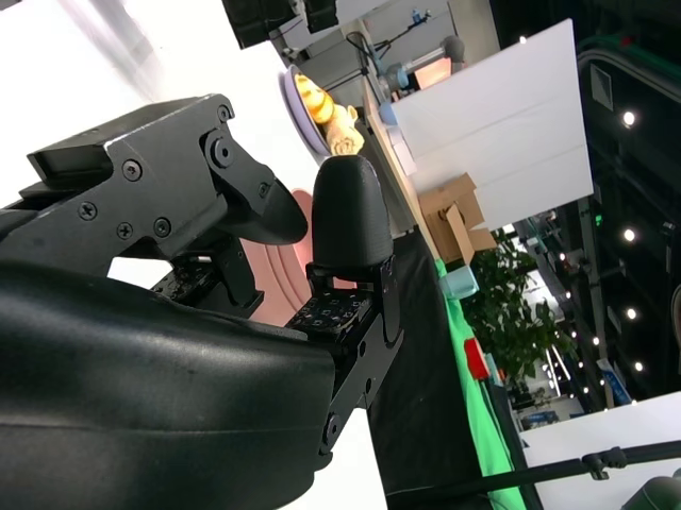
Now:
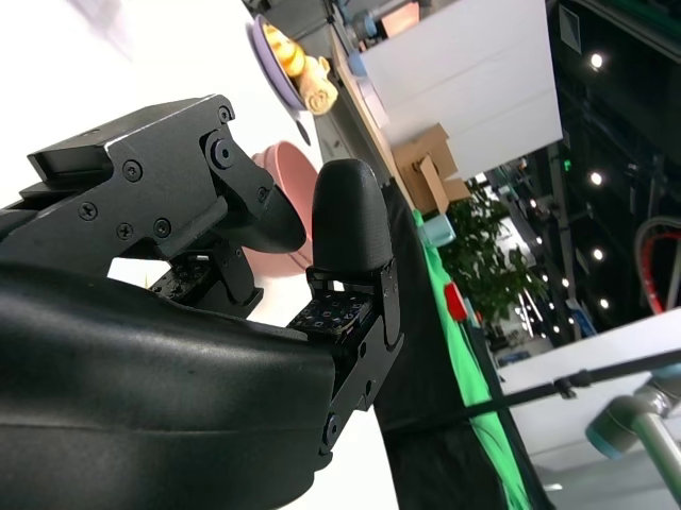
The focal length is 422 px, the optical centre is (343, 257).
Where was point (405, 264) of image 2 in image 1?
[424, 317]
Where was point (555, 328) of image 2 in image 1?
[585, 389]
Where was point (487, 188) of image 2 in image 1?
[515, 239]
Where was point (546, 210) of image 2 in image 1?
[576, 265]
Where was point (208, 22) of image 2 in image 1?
[239, 70]
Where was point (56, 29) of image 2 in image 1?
[80, 72]
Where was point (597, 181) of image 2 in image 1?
[630, 237]
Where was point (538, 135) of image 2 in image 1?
[569, 189]
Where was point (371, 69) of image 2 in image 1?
[402, 118]
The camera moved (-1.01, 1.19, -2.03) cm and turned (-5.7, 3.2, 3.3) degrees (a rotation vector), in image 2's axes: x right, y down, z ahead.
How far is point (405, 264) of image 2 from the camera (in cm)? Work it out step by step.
Match in image 1: (424, 317)
Lens distortion: small
Corrected for the turn = (424, 317) rotated by (5.7, -3.2, -3.3) degrees = (401, 270)
Disparity in y = 270 - 264 = 6 px, too small to triangulate
Estimated depth ≈ 109.7 cm
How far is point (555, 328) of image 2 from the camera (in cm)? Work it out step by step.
Match in image 1: (585, 389)
Lens distortion: small
Corrected for the turn = (585, 389) rotated by (5.7, -3.2, -3.3) degrees = (555, 328)
Disparity in x = 555 - 555 = 0 px, too small to triangulate
Estimated depth ≈ 475.8 cm
